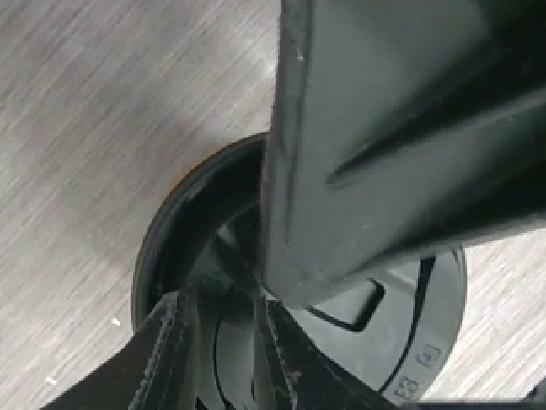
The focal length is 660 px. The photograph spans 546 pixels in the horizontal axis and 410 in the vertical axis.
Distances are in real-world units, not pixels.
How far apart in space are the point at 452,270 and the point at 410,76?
0.262ft

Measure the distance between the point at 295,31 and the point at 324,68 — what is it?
0.037 feet

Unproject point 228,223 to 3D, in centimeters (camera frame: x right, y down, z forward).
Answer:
(-1.0, 0.4, 15.3)

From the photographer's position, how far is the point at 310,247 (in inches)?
5.16

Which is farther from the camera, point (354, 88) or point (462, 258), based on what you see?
point (462, 258)

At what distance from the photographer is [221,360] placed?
0.508 feet

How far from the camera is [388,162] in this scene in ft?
0.38

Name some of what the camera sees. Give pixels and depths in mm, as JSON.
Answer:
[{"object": "black lid", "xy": [438, 329], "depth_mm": 175}]

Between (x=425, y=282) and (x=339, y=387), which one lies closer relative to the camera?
(x=339, y=387)

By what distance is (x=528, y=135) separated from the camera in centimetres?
11.2

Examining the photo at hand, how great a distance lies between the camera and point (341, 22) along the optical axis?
0.10 metres

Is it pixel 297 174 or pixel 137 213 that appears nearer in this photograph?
pixel 297 174

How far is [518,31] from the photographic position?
0.10 meters

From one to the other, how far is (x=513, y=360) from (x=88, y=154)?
0.701ft

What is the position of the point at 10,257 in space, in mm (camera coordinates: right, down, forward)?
(-97, 19, 238)

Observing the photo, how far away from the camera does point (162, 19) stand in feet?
0.77

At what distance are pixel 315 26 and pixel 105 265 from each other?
0.567ft

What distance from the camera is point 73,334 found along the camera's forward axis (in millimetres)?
251
